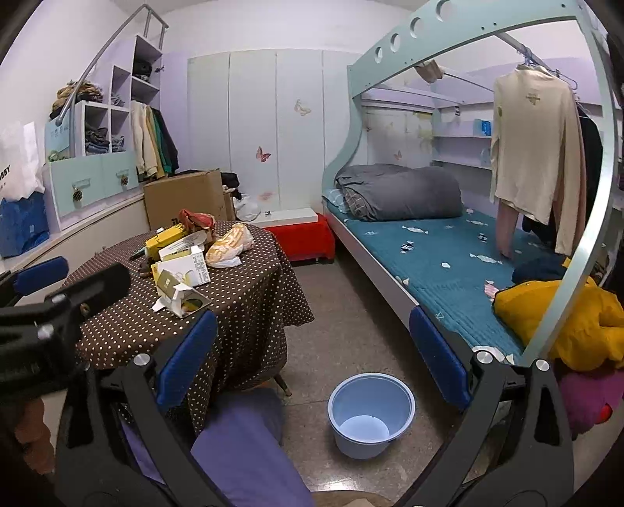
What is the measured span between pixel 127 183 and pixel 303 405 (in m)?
1.464

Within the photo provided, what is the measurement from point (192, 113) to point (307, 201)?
1.264 metres

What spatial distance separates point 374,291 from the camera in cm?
149.3

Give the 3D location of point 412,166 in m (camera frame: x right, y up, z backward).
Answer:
(0.932, 0.708, -2.095)

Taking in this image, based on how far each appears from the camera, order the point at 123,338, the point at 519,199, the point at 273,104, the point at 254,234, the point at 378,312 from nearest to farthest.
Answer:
the point at 123,338
the point at 254,234
the point at 519,199
the point at 378,312
the point at 273,104

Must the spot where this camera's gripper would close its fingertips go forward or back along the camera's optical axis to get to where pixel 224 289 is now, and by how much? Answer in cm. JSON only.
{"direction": "forward", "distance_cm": 20.8}

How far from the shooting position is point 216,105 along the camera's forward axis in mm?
1627

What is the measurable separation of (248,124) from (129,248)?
5.101ft

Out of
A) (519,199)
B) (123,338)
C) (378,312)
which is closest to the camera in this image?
(123,338)

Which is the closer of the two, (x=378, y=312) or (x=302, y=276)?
(x=378, y=312)

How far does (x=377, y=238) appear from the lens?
49.07 inches

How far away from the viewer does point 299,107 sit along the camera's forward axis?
1.765 m

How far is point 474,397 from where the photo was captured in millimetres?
48

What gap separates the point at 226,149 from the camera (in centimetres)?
177.6

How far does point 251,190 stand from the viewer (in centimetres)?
193.4

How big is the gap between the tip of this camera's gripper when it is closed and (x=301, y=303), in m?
0.568

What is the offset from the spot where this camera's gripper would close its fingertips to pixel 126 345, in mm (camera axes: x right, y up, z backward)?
(-234, -94, -79)

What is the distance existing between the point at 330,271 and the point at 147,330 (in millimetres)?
1588

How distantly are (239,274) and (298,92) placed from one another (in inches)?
72.72

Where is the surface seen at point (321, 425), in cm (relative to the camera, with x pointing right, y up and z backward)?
(2.7, -67.2, -68.3)

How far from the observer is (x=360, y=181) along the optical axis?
5.294ft

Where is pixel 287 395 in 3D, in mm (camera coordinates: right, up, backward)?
(-109, -624, -819)

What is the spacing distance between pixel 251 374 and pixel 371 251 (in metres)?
0.840

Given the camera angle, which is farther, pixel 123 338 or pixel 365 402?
pixel 365 402

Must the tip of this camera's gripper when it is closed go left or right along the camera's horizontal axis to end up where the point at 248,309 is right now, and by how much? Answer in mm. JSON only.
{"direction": "left", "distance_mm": 102}

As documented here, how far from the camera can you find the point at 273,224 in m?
1.746

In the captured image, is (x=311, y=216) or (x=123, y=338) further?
(x=311, y=216)
